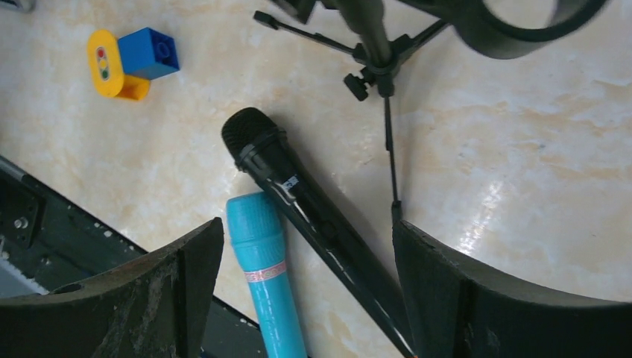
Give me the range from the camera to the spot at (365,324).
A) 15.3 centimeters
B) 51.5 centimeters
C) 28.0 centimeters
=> C) 28.0 centimeters
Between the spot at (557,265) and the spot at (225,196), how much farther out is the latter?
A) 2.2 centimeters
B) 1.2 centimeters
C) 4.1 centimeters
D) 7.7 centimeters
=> D) 7.7 centimeters
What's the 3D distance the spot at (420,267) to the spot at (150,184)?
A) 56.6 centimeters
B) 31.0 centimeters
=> B) 31.0 centimeters
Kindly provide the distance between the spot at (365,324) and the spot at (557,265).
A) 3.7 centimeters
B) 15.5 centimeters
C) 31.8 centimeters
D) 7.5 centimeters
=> B) 15.5 centimeters
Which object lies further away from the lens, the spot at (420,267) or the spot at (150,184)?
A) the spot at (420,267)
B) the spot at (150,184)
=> B) the spot at (150,184)
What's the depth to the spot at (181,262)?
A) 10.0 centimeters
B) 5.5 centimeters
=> A) 10.0 centimeters
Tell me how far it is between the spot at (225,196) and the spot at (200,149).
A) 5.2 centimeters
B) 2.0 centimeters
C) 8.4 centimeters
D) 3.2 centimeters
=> A) 5.2 centimeters
